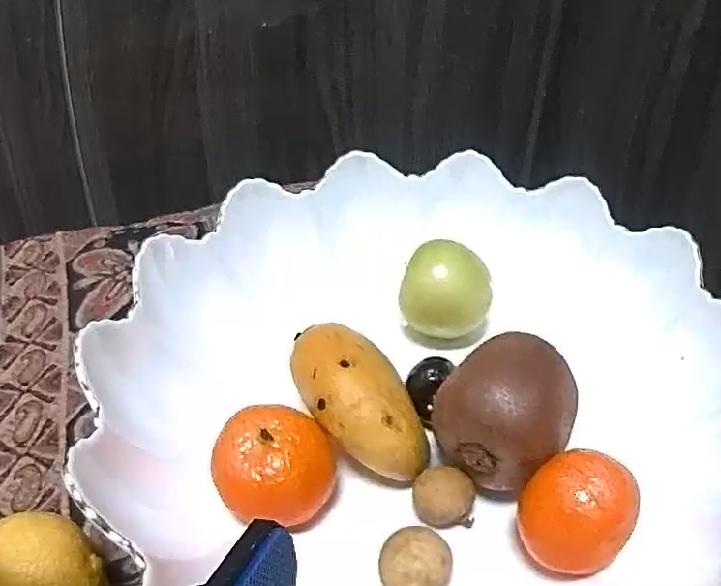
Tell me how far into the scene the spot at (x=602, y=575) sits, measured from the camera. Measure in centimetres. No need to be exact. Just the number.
19

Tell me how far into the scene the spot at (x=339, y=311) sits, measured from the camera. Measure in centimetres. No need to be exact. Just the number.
32

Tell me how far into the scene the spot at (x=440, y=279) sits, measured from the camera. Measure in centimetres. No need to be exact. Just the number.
28

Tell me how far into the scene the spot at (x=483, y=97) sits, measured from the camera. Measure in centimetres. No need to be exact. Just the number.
56

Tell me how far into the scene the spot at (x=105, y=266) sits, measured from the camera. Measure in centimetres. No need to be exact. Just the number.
37

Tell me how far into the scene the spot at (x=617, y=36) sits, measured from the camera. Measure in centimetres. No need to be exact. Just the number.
45

